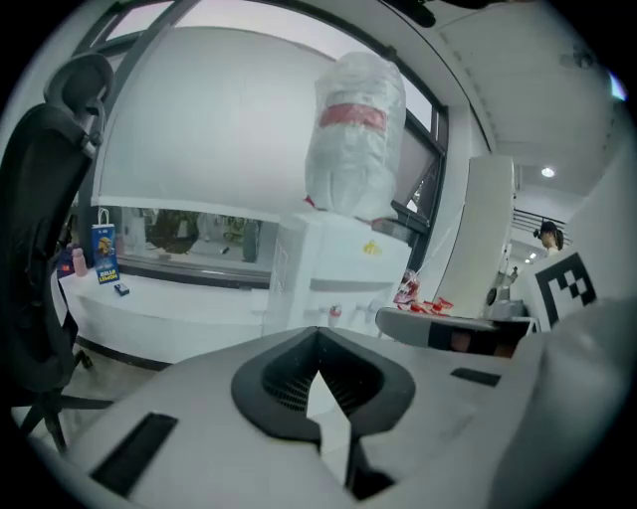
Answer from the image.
Q1. If I'm looking through this camera, how far away is the surface at <232, 233>, in centimeters? No need to be exact.
A1. 79

Q2. Can you tell how far the surface at <339, 202> is from the camera, in centimeters? No need to be exact.
A2. 33

Q3. what depth is the surface at <229, 257> at
Measure in centimeters. No need to be exact.
A3. 82

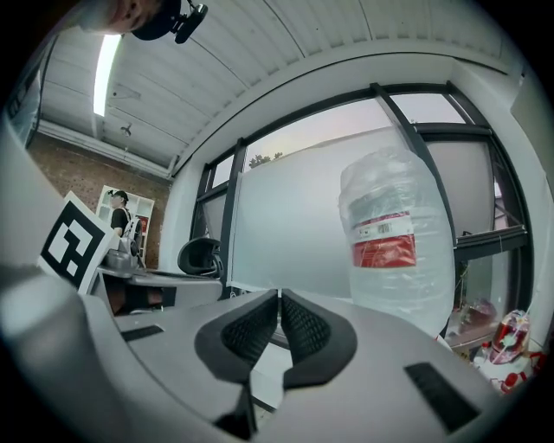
Q4. If I'm looking through this camera, how far away is the surface at <272, 281>, in centimeters? No need to be exact.
A4. 101

Q5. Can you tell how far the surface at <314, 246> is from the camera, in centimeters? No need to be exact.
A5. 89

Q6. what depth is the surface at <330, 128> at
Measure in centimeters. No need to be exact.
A6. 101

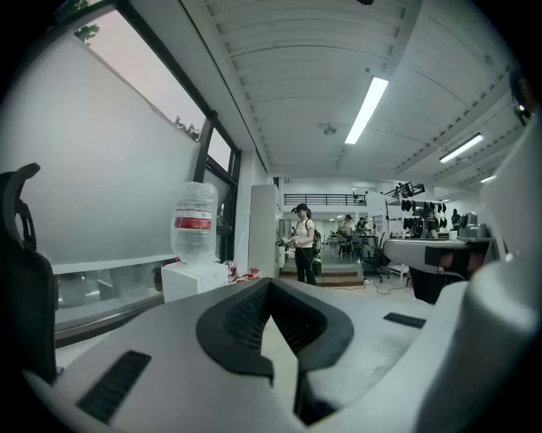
Q7. If I'm looking through this camera, how far away is the surface at <310, 165>, in centimeters? No need to be exact.
A7. 327

Q8. Can you tell how far the surface at <346, 276> is from the camera, in centimeters? No need to be exact.
A8. 257

Q9. what depth is the surface at <246, 158> at
Measure in centimeters. No need to be exact.
A9. 226

